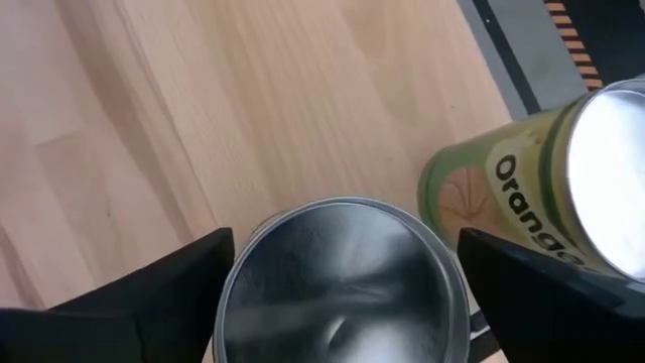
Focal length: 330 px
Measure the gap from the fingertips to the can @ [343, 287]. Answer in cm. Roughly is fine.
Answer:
2
